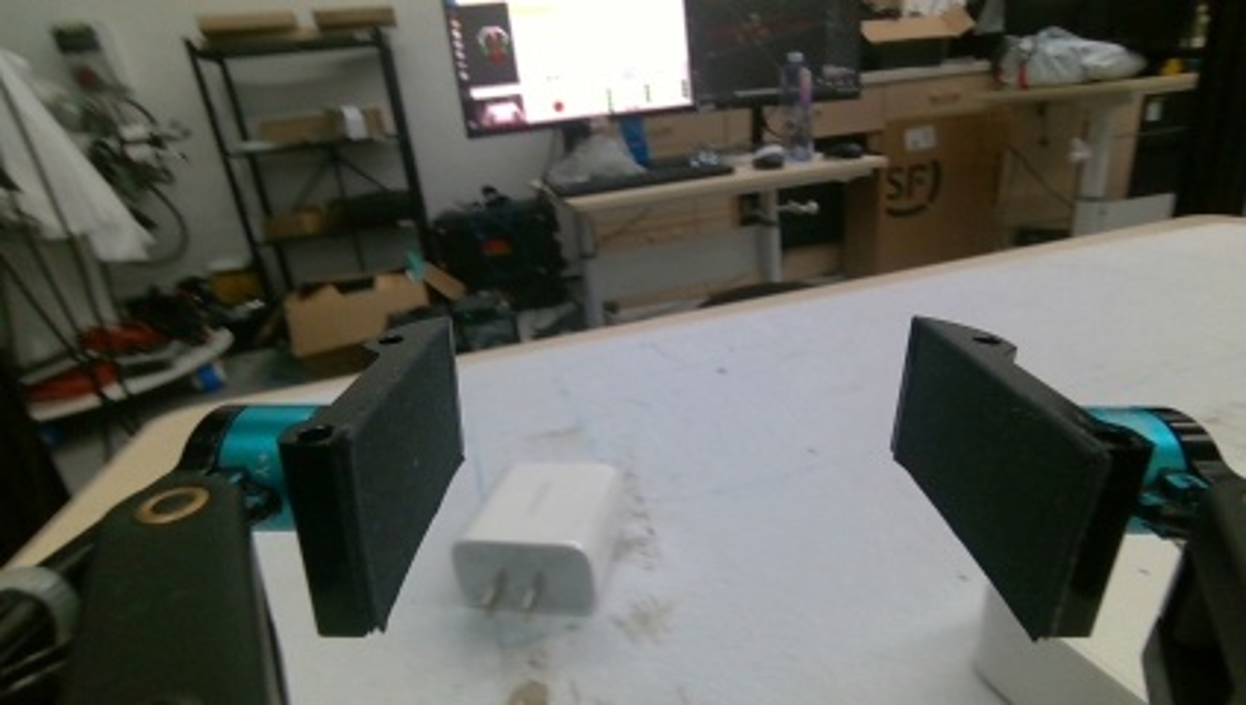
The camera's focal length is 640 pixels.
Teleop here, how wide is the charger so I can set the jaws?
[1] 8.2 centimetres
[2] 12.9 centimetres
[3] 3.3 centimetres
[4] 5.2 centimetres
-> 4
The charger — depth?
[1] 5.7 centimetres
[2] 19.9 centimetres
[3] 13.1 centimetres
[4] 8.6 centimetres
-> 2
